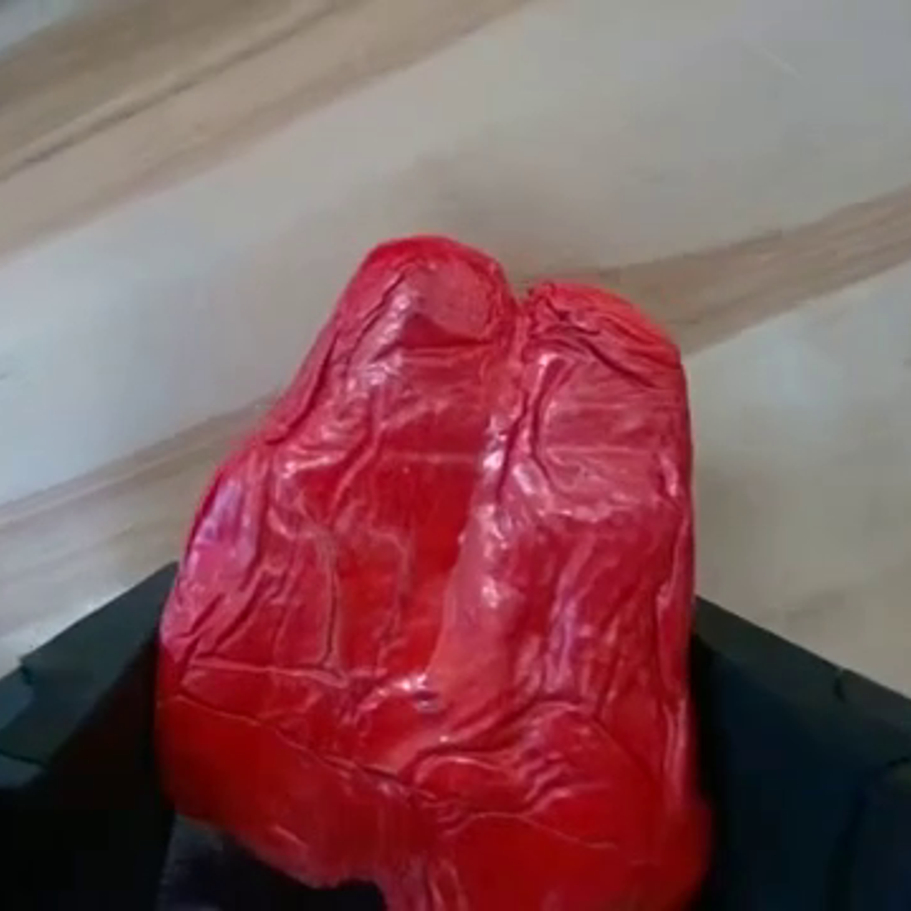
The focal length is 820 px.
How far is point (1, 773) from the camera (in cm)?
5.6
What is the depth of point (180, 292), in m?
0.13
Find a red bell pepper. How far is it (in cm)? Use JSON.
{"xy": [451, 583], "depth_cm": 8.0}
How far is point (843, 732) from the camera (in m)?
0.06
